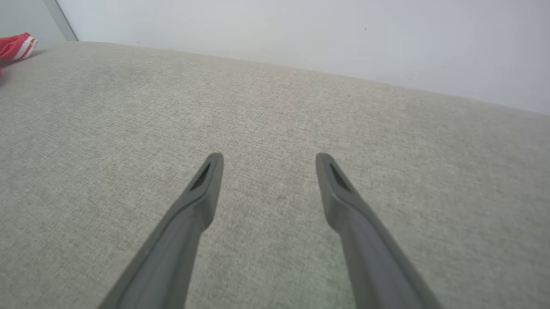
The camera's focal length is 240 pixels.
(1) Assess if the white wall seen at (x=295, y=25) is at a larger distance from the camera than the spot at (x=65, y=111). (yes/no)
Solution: Yes
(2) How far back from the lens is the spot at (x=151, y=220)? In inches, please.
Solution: ~5.1 in
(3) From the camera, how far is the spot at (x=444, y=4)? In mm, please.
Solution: ~315 mm
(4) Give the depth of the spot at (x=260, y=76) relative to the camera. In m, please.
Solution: ~0.264 m
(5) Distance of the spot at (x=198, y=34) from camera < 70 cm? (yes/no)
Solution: Yes
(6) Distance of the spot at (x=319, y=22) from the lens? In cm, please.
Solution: ~38.9 cm
